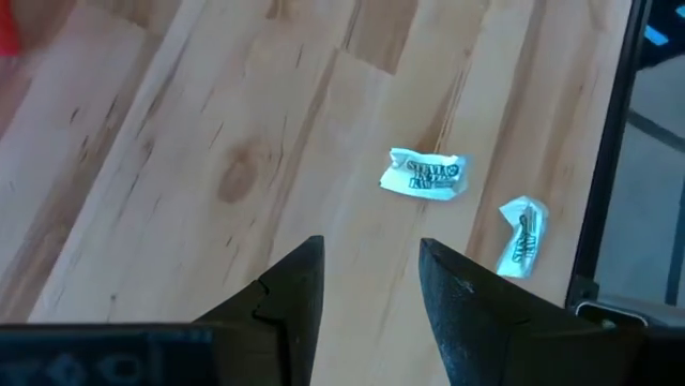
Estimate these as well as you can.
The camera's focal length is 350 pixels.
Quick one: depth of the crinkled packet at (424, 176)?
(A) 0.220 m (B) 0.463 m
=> A
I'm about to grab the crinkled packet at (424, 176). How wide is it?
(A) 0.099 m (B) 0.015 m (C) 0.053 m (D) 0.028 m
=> D
